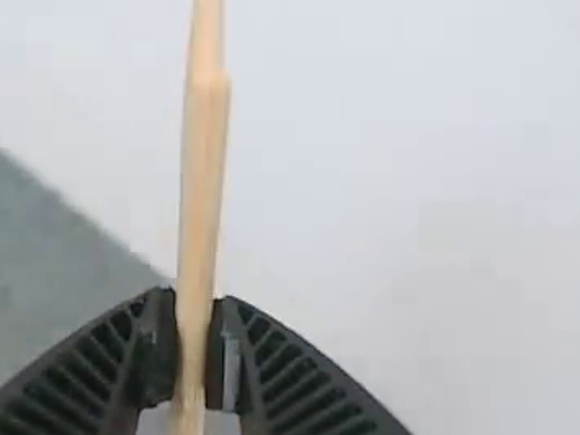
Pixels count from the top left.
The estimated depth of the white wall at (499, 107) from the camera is 380mm.
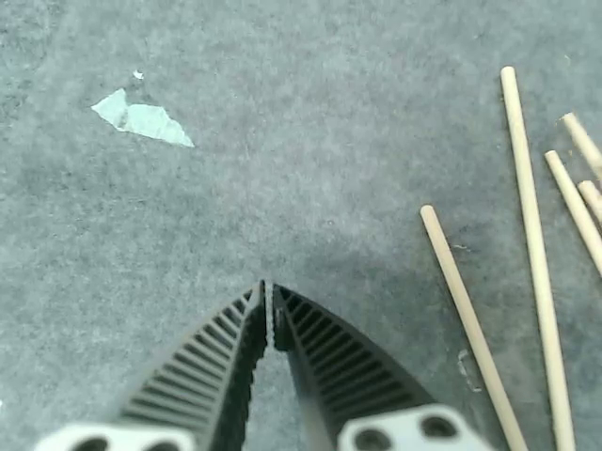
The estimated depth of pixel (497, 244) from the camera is 158mm.
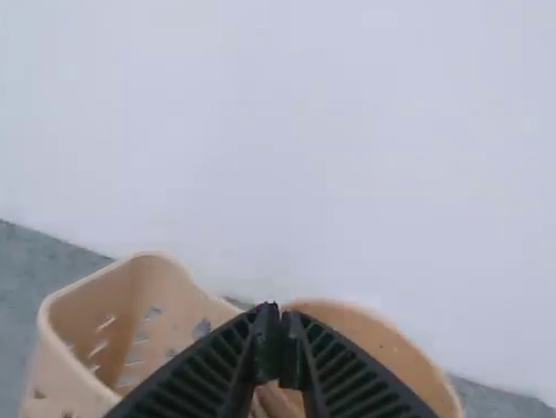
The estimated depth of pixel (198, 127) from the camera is 422mm.
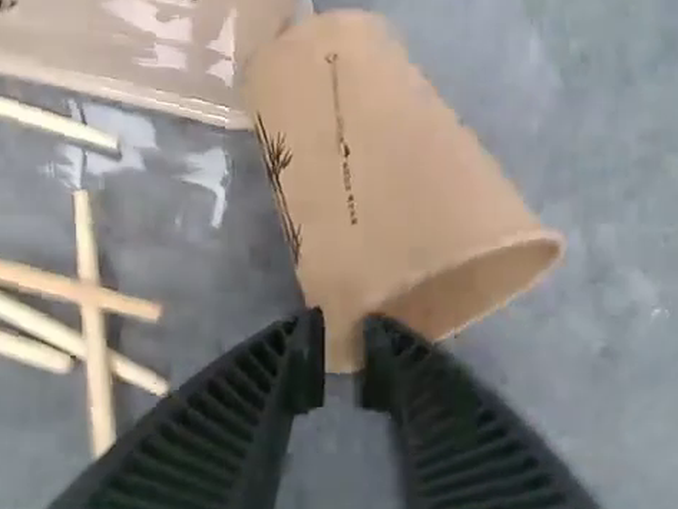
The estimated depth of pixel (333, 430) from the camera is 196mm.
